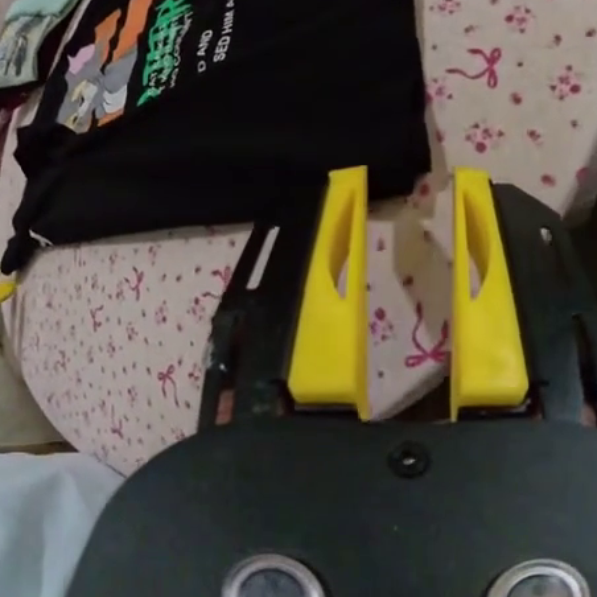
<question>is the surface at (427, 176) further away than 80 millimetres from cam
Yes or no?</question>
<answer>Yes.</answer>
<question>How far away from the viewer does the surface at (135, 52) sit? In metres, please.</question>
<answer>0.376 metres.</answer>
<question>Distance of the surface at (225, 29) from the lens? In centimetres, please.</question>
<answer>27.4 centimetres.</answer>
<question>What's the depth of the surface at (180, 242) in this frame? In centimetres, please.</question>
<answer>29.2 centimetres.</answer>
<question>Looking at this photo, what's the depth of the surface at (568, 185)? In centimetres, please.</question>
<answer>13.7 centimetres.</answer>
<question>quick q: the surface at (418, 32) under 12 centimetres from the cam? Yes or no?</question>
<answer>No.</answer>
